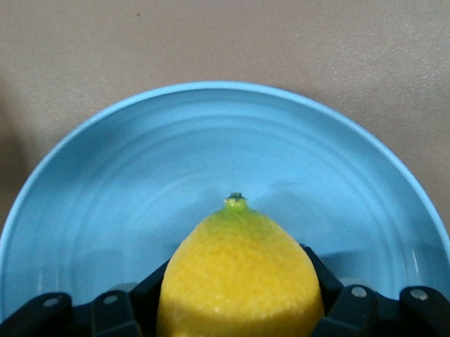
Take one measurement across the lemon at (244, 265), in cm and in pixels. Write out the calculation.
Physical span ≈ 5.1 cm
Opposite edges: (168, 265), (312, 265)
Apparent span = 312 − 168 = 144 px
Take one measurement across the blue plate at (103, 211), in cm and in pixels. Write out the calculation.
Physical span ≈ 17.7 cm
Opposite edges: (15, 201), (426, 194)
Apparent span = √((426 − 15)² + (201 − 194)²) = 411 px
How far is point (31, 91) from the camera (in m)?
0.162
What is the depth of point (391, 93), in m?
0.150
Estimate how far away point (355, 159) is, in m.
0.141
